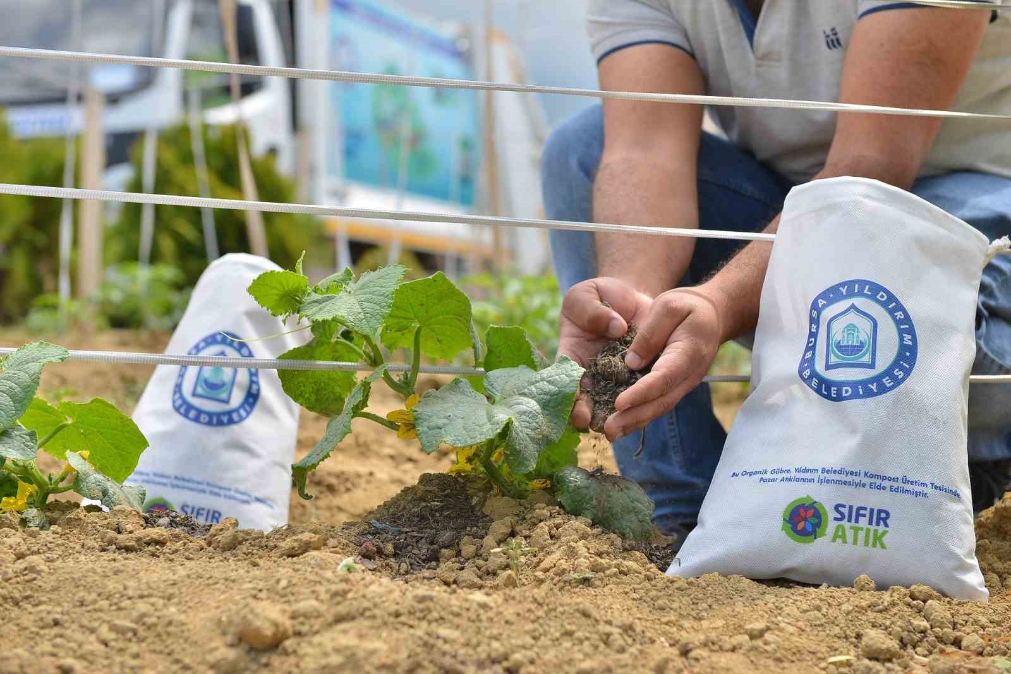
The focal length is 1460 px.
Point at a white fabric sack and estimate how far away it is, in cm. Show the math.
Pixel: (855, 402)
Opposite edges: (822, 581), (889, 187)
Apparent span = √((889 - 822)² + (581 - 187)²) = 400 px
True span ≈ 33.9 cm
Depth = focal length · true span / apparent span = 1460 · 33.9 / 400 = 123.7 cm
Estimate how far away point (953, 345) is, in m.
1.247
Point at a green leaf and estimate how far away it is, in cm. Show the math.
Pixel: (505, 411)
Opposite edges: (416, 426), (574, 399)
Apparent span = √((574 - 416)² + (426 - 399)²) = 160 px
True span ≈ 13.4 cm
Depth = focal length · true span / apparent span = 1460 · 13.4 / 160 = 122.3 cm
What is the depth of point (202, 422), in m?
1.522
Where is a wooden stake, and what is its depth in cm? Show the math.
Pixel: (89, 206)
Opposite edges: (87, 295), (93, 87)
Apparent span = √((93 - 87)² + (295 - 87)²) = 208 px
True span ≈ 45.5 cm
Depth = focal length · true span / apparent span = 1460 · 45.5 / 208 = 319.4 cm
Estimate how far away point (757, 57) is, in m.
1.630
